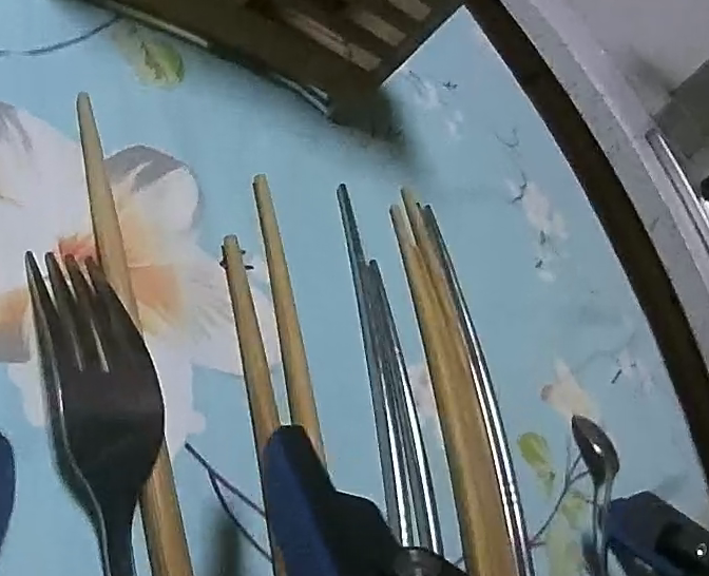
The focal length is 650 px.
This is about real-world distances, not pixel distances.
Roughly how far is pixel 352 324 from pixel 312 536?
119 mm

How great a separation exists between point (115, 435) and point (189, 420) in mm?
29

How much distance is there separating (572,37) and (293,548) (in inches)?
25.88

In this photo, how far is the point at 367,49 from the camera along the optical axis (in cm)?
25.0

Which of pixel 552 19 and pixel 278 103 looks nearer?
pixel 278 103

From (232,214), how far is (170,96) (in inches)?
1.90

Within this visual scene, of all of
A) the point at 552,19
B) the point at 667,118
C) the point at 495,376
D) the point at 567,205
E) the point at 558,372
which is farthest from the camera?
the point at 667,118

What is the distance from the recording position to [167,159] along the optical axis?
0.19 m

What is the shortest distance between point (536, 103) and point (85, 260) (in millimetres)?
531

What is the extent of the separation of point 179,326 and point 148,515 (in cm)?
5.1

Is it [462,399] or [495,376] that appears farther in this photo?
[495,376]

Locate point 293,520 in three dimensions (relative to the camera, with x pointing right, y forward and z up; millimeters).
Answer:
(-9, 105, -39)

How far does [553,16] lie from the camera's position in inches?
24.59

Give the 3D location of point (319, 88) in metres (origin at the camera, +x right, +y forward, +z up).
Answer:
(-0.012, 0.262, 0.082)

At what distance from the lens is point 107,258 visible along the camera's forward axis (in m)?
0.15

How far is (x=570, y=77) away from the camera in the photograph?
556 mm

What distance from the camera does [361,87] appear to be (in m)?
0.27

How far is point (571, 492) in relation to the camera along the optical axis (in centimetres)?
27.1

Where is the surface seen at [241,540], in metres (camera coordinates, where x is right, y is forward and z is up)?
(-0.024, 0.144, -0.059)

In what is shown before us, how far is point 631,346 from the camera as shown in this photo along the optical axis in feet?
1.37

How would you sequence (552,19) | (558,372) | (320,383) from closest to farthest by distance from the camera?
(320,383)
(558,372)
(552,19)

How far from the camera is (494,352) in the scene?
10.64 inches

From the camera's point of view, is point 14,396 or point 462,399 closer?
point 14,396
